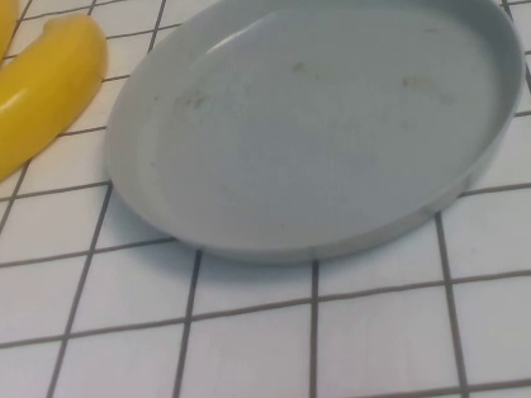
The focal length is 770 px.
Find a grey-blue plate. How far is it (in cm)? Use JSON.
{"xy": [326, 107], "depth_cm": 35.9}
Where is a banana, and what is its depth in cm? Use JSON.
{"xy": [6, 119], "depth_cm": 36.5}
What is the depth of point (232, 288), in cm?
29.7
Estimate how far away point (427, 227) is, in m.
0.296
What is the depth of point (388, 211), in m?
0.304
